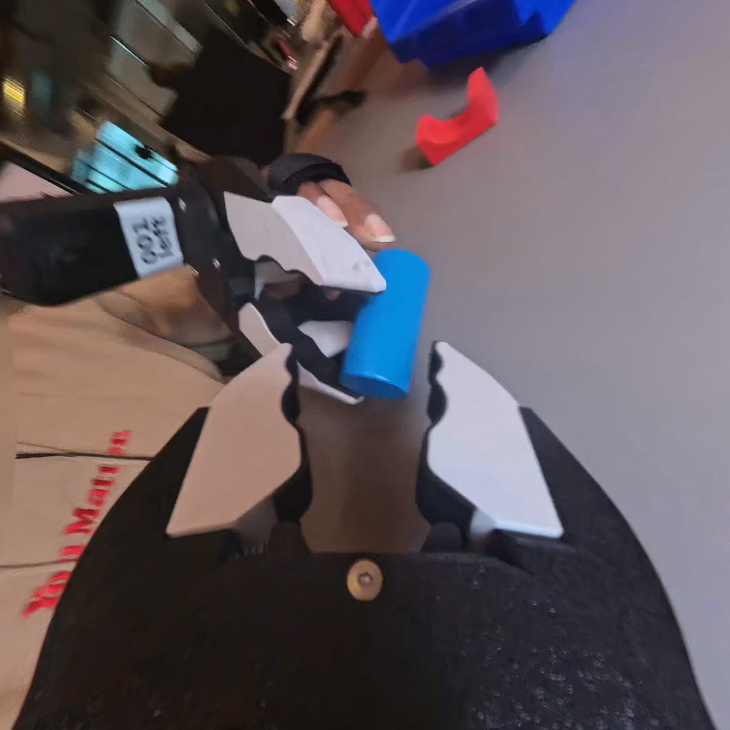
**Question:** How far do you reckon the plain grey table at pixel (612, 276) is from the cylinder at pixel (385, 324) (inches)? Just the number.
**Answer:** 4.6

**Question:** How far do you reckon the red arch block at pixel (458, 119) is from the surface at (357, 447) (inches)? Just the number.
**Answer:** 11.4

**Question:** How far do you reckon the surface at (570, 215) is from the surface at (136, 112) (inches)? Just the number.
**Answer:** 262.2

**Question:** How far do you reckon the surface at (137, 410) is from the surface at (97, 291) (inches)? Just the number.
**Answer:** 7.0

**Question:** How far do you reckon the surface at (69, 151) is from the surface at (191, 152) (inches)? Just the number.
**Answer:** 92.4

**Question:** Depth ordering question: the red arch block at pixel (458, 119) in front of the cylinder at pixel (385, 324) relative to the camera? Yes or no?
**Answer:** no

